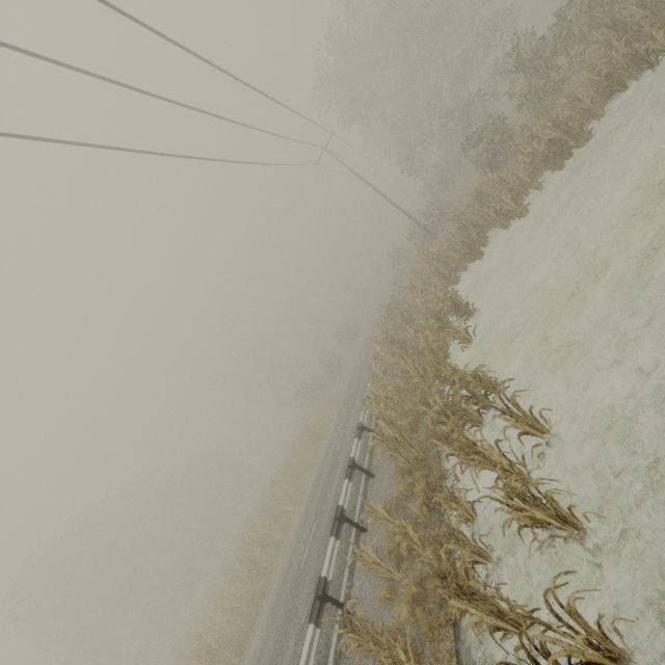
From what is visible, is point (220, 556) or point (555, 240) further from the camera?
point (220, 556)

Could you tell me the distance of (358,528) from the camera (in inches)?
369

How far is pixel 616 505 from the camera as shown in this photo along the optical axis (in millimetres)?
4590

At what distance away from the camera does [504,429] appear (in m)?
5.50

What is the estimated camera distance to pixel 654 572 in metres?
3.83

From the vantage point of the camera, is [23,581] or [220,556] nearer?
[23,581]

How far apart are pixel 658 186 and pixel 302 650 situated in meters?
12.7

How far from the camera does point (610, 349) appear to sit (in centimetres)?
618

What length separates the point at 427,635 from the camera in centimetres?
532

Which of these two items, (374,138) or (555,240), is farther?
(374,138)

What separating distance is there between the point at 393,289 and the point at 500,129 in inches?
582

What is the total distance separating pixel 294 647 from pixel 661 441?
972 centimetres

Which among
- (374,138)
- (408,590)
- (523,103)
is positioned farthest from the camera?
(374,138)

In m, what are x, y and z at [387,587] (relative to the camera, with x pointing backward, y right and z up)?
(-6.66, 1.09, -5.11)

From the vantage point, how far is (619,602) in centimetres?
396

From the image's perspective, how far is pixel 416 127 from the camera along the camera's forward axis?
2903 cm

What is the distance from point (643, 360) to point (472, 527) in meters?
4.10

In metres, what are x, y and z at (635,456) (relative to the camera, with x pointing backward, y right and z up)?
(-4.72, 4.30, -1.76)

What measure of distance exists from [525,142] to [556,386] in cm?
935

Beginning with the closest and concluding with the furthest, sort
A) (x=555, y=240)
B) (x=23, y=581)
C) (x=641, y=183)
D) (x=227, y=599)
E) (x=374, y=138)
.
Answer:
(x=641, y=183) < (x=555, y=240) < (x=227, y=599) < (x=23, y=581) < (x=374, y=138)
